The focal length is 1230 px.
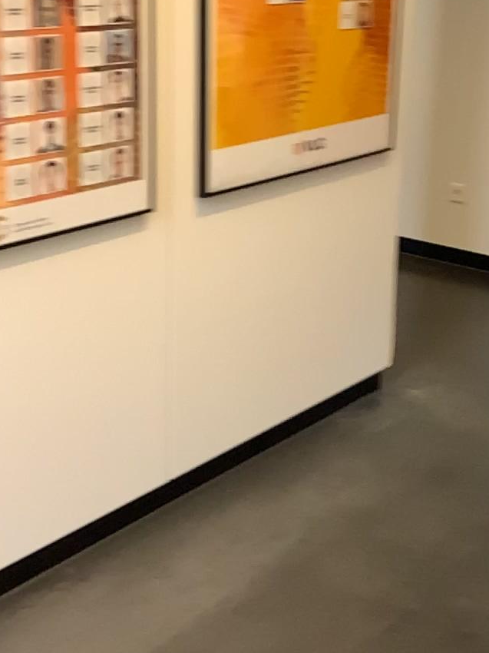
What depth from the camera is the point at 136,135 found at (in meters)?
2.94

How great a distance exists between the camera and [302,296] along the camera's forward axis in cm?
371

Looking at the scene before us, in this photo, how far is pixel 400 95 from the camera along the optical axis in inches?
194

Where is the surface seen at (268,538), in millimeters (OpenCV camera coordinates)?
(63, 548, 3199)

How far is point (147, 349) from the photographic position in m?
3.18

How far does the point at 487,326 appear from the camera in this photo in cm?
477

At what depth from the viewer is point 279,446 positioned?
3.71 m

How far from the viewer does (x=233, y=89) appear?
10.5ft

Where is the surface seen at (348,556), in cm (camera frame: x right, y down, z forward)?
(27, 58, 312)

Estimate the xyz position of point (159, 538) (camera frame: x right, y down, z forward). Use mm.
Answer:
(-217, 543, 3190)

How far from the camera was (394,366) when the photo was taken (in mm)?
4352

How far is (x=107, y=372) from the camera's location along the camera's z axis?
3075 millimetres
